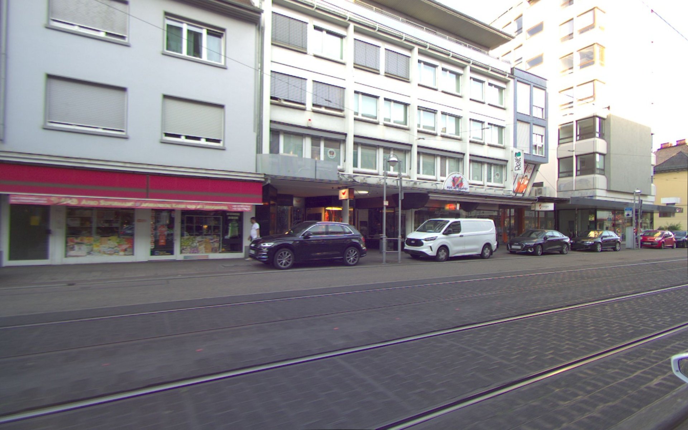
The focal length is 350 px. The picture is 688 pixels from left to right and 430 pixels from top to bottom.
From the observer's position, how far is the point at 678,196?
45689 mm

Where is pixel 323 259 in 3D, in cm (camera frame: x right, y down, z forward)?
(-98, 167, 1465)

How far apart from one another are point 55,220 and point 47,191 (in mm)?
1659

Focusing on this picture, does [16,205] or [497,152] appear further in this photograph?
[497,152]

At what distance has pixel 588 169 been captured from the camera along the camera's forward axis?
37.4 meters

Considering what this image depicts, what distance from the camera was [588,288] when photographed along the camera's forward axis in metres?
7.94

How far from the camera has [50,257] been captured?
40.2ft

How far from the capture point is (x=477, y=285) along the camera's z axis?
8085 mm

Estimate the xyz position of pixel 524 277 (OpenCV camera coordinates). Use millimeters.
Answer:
(4804, 1546, 9510)

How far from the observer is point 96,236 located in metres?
12.9

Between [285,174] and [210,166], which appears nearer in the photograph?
[210,166]

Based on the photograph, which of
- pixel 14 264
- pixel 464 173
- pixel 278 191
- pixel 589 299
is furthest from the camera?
pixel 464 173

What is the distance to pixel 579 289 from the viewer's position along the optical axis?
776cm

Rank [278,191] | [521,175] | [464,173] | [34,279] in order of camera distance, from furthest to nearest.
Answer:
[521,175]
[464,173]
[278,191]
[34,279]

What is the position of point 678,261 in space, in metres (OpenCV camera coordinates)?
(13.24, 1.69, 14.06)

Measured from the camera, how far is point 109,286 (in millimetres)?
8487

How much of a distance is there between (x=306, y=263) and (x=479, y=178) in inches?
633

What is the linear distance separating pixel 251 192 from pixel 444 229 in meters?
8.71

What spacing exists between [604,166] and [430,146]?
72.0 ft

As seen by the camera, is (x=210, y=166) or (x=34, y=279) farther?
(x=210, y=166)

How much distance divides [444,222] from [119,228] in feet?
44.2

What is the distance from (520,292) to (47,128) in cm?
1550

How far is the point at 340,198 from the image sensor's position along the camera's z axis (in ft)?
61.5
